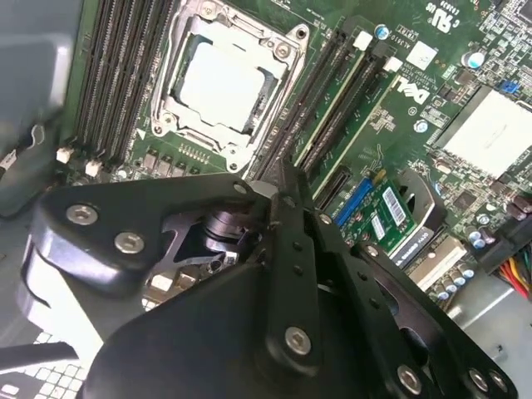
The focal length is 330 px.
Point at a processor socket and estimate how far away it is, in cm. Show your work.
Location: (231, 70)
Edge pixels: (161, 69), (284, 102)
Size in pixels = √((284 − 161)² + (102 − 69)²) = 127 px
True size ≈ 7.8 cm
Distance from the camera = focal length × true size / size in pixels = 330 × 7.8 / 127 = 20.3 cm
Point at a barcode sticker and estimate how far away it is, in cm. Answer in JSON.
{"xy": [392, 203], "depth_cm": 18.5}
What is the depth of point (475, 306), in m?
0.250
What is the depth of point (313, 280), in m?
0.085
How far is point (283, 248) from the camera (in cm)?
9.2
